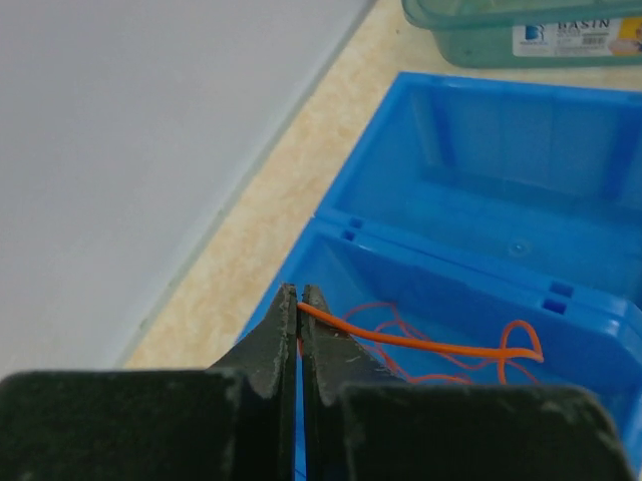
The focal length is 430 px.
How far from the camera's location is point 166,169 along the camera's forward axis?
48.1 centimetres

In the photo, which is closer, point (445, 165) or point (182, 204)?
point (445, 165)

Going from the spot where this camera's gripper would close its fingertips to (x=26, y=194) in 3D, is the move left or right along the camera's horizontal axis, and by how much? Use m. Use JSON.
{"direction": "left", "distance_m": 0.259}

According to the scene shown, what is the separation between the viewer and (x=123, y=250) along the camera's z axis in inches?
18.59

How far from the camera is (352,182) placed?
0.341 meters

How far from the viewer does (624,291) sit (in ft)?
1.087

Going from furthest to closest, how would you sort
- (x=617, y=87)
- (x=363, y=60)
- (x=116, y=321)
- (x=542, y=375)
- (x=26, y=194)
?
(x=363, y=60), (x=116, y=321), (x=617, y=87), (x=26, y=194), (x=542, y=375)

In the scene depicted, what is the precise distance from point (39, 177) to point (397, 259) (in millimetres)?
327

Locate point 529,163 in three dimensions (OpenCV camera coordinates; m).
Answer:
(0.175, -0.065, 0.372)

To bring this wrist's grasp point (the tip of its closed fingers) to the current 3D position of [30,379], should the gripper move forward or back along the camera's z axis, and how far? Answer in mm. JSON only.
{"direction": "back", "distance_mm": 116}

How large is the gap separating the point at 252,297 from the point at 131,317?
0.536 feet

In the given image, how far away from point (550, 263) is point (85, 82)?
0.435m

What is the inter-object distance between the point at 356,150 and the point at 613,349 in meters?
0.213

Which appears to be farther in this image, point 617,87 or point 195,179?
point 195,179

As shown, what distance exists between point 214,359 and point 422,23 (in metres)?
0.401

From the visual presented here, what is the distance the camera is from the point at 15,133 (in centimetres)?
35.3

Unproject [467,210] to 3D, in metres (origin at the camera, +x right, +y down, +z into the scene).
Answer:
(0.136, -0.028, 0.409)

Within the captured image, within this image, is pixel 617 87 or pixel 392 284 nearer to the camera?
pixel 392 284

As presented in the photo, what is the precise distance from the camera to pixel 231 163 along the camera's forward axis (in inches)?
21.74

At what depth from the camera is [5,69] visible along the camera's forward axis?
1.098 feet

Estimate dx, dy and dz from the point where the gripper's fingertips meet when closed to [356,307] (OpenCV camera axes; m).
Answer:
(0.039, 0.041, 0.247)

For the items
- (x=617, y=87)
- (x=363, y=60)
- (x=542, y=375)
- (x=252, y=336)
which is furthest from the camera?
(x=363, y=60)

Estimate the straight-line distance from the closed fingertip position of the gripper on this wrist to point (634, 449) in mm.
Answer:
223

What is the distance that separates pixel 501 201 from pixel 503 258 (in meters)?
0.057

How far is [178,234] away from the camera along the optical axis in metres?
0.523

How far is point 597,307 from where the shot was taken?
23.2 centimetres

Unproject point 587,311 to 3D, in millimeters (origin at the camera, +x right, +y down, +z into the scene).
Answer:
(140, 37, 233)
